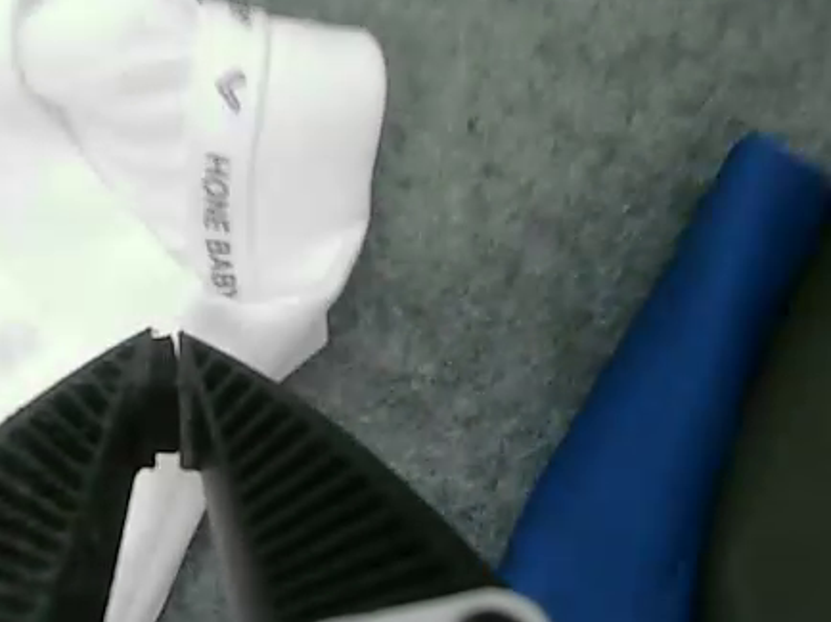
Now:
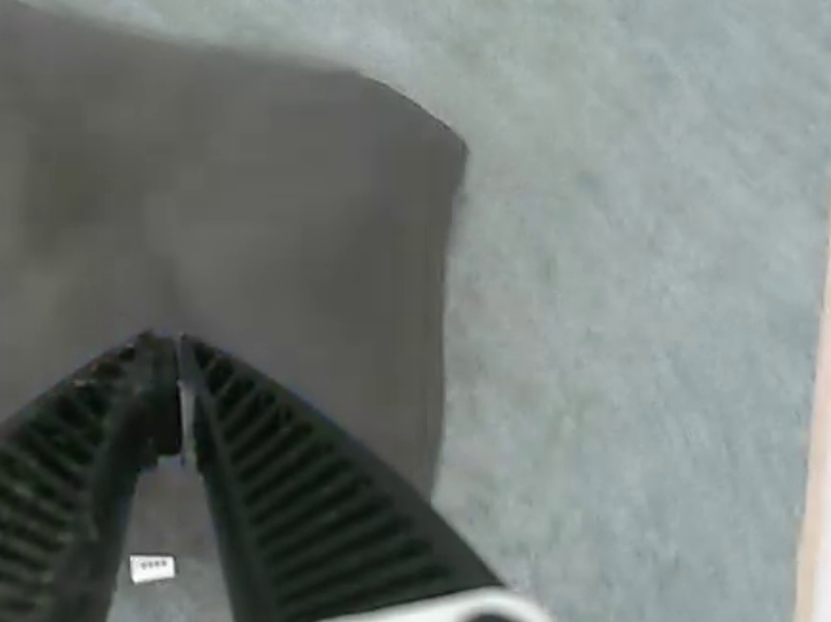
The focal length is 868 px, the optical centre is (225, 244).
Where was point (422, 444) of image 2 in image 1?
out of view
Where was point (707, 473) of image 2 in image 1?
out of view
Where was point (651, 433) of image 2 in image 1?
out of view
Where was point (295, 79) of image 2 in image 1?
out of view
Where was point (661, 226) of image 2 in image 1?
out of view
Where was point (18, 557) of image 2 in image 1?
on the gripper
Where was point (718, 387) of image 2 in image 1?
out of view
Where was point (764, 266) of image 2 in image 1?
out of view
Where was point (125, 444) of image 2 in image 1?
on the gripper
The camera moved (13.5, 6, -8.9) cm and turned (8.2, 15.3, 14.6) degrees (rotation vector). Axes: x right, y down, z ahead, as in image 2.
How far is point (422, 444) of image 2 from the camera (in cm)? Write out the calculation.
Match in image 1: out of view, so can't triangulate
Estimated depth ≈ 32.3 cm
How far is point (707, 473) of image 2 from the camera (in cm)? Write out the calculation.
Match in image 1: out of view, so can't triangulate
Estimated depth ≈ 37.5 cm
